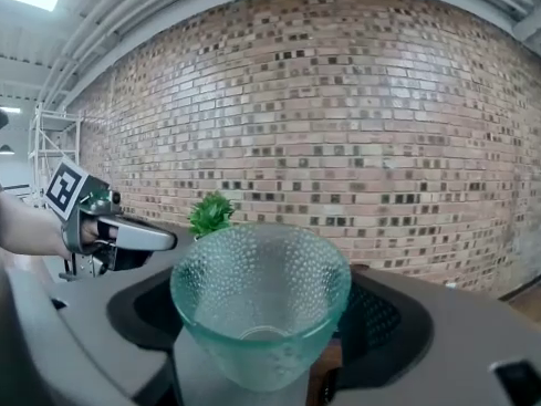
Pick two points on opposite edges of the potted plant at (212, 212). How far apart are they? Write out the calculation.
Actual span ≈ 17.8 cm
Endpoints: (190, 221), (230, 205)
Apparent span = √((230 - 190)² + (221 - 205)²) = 43 px
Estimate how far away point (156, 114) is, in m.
1.073
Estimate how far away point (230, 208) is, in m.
0.718
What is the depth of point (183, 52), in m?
0.978
